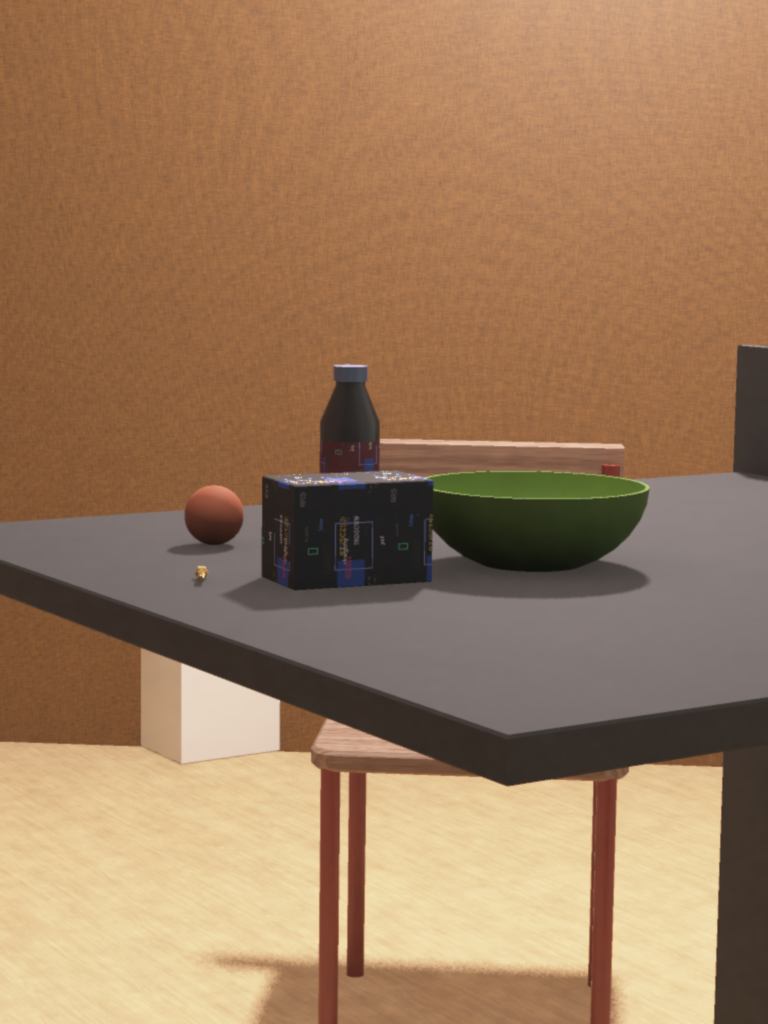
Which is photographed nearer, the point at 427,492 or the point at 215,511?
the point at 427,492

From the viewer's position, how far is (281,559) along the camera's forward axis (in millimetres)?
1695

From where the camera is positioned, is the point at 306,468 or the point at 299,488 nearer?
the point at 299,488

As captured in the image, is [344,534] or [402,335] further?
[402,335]

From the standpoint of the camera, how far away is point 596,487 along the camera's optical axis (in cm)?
188.4

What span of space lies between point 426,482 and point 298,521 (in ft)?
0.369

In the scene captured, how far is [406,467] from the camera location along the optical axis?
129.92 inches

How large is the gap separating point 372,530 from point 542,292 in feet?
9.908

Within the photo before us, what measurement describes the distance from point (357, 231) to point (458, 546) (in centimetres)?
296.7

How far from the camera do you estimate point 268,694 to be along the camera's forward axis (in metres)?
1.435

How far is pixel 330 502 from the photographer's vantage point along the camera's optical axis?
167.8cm

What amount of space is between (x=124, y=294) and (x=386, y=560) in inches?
123.21

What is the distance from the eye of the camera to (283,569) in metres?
1.692

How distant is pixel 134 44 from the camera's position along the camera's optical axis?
4664mm

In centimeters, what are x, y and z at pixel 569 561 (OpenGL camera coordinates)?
(15.1, -4.0, -176.3)

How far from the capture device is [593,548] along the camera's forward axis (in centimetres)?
175.7

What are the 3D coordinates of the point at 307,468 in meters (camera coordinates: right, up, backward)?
(-0.168, 0.096, -4.752)

